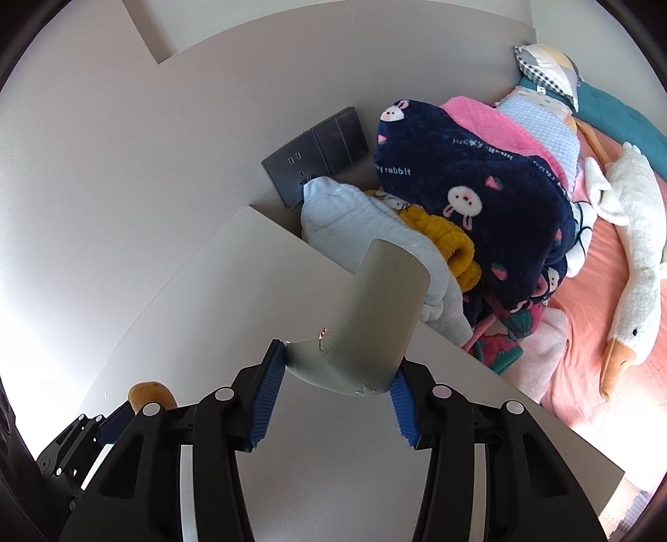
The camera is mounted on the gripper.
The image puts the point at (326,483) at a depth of thirteen centimetres.
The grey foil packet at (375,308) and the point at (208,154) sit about twenty-six centimetres from each other.
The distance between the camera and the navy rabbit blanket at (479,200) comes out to twenty-four centimetres.
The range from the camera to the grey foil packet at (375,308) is nine centimetres.
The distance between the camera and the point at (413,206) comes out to thirty-three centimetres.
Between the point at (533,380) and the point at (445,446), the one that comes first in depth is the point at (445,446).
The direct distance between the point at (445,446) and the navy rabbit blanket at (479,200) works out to twenty-seven centimetres.
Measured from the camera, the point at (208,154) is twenty-four centimetres away.
